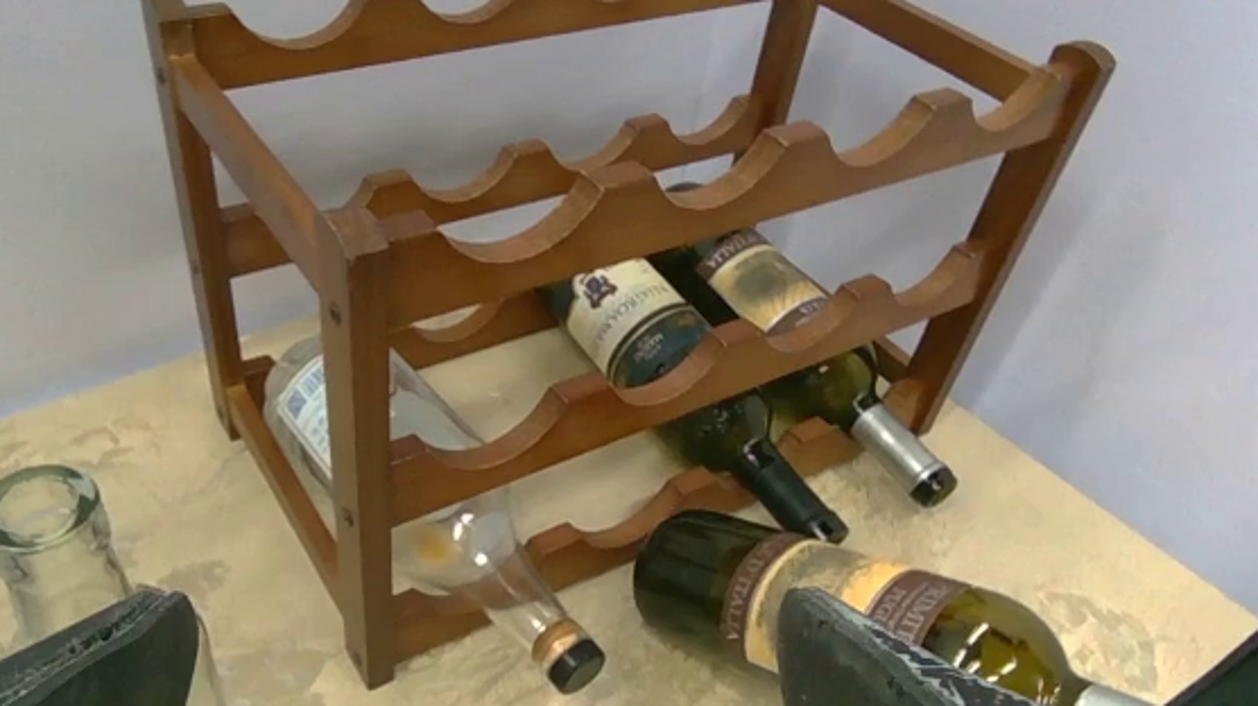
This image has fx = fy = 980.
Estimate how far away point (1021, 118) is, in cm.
49.4
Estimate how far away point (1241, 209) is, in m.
0.552
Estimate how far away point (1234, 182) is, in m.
0.549
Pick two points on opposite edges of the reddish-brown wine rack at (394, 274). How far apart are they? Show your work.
True span ≈ 48.7 cm
Opposite edges: (208, 350), (1043, 202)
Apparent span = √((1043 - 208)² + (350 - 202)²) = 848 px
